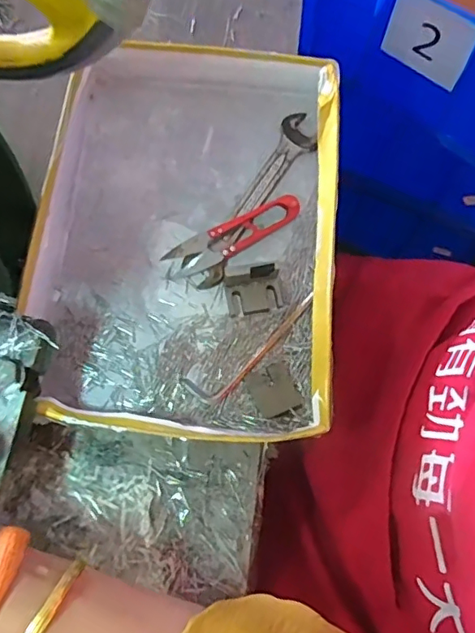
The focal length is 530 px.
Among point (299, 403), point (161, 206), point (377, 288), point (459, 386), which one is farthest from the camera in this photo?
point (377, 288)

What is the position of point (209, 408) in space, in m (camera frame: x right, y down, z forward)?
(-0.020, 0.067, 0.388)

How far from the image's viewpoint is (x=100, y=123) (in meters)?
0.457

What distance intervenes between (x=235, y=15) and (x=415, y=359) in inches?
14.10

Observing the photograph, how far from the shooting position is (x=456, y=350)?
37.7 centimetres

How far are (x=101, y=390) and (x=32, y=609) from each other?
0.167m

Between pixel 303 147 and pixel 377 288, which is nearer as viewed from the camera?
pixel 303 147

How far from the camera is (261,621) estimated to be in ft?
0.877

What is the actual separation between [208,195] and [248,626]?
0.310m

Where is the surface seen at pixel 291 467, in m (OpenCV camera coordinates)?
(0.045, 0.128, 0.452)

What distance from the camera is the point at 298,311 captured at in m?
0.411

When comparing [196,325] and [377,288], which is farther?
[377,288]

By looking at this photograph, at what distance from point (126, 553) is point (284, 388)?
6.11 inches

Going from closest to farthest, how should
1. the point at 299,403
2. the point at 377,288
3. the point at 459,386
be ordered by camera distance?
the point at 459,386 → the point at 299,403 → the point at 377,288

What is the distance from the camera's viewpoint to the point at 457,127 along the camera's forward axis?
2.176 ft

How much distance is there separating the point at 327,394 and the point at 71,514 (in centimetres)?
19.0

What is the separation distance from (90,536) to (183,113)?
34.3 cm

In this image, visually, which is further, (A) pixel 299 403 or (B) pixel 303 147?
(B) pixel 303 147

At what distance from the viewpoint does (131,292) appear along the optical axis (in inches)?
16.22

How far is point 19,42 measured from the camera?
0.327 meters

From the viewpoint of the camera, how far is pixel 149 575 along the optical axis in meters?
0.350

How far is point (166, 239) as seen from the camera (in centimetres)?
42.7

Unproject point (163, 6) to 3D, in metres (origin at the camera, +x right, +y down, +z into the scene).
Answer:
(-0.068, -0.286, 0.498)
